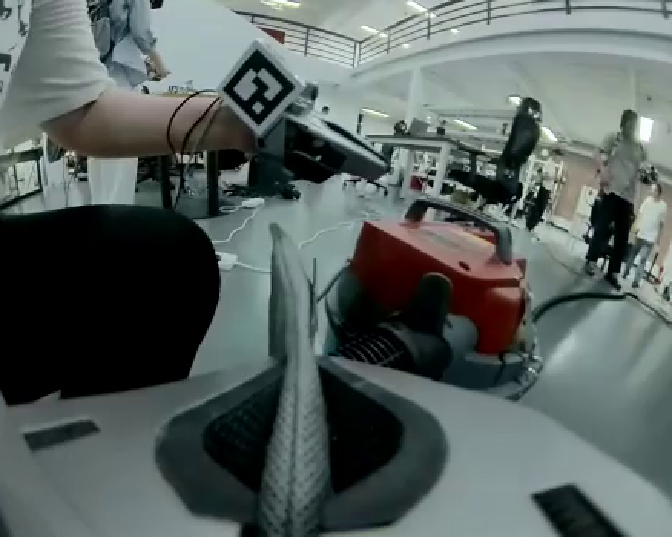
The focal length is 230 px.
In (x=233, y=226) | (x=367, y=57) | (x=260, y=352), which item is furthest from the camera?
(x=367, y=57)

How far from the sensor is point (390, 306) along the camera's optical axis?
0.775 ft

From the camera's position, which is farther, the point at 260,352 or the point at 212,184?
the point at 212,184

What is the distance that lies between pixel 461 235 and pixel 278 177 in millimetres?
250

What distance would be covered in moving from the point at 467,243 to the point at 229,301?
728 mm

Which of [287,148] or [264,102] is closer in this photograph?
[264,102]

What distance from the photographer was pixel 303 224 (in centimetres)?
155.1

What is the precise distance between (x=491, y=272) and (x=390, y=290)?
10.0 centimetres

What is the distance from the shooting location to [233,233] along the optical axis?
1226 millimetres

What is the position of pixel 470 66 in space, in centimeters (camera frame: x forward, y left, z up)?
(279.8, -237.7, 325.7)

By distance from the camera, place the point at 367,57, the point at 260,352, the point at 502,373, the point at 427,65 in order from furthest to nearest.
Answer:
the point at 367,57, the point at 427,65, the point at 260,352, the point at 502,373

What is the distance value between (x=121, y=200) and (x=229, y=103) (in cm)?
128.1

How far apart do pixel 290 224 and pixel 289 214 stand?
0.836ft

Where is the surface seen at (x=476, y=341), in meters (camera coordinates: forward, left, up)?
(0.210, -0.137, -0.072)

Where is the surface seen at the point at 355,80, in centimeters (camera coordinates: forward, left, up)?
(491.8, -63.4, 485.1)

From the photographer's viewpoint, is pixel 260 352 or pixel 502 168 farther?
pixel 502 168

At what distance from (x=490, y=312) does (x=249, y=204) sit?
1.828m

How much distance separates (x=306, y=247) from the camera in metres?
1.229

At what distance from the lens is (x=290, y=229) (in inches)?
56.37

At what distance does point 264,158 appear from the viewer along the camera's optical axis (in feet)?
0.737

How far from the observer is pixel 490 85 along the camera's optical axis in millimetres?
3294

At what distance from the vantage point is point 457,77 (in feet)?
11.122

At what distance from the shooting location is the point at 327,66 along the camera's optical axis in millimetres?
4571
